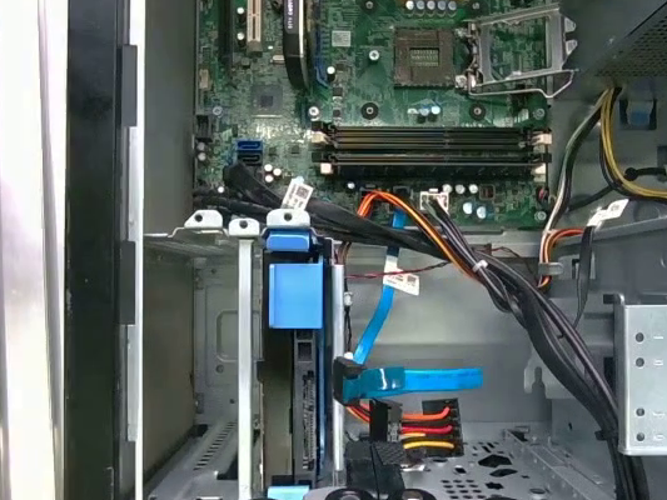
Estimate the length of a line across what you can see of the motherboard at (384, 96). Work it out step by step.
Actual span ≈ 24.5 cm
Opposite edges: (196, 93), (549, 99)
Span in pixels = √((549 - 196)² + (99 - 93)²) = 353 px
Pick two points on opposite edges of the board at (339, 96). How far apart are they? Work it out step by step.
Actual span ≈ 24.1 cm
Opposite edges: (196, 95), (544, 99)
Span in pixels = √((544 - 196)² + (99 - 95)²) = 348 px
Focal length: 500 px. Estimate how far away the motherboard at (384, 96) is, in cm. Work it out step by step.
Distance = focal length · actual span / span in pixels = 500 · 24.5 / 353 = 34.7 cm
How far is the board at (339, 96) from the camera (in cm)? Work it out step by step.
Distance = focal length · actual span / span in pixels = 500 · 24.1 / 348 = 34.6 cm
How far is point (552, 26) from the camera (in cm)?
32.5
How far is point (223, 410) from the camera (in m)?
0.351
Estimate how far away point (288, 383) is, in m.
0.205
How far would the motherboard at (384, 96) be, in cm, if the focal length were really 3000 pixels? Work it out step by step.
Distance = focal length · actual span / span in pixels = 3000 · 24.5 / 353 = 208.2 cm
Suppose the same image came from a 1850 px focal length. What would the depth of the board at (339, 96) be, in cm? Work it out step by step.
Distance = focal length · actual span / span in pixels = 1850 · 24.1 / 348 = 128.1 cm
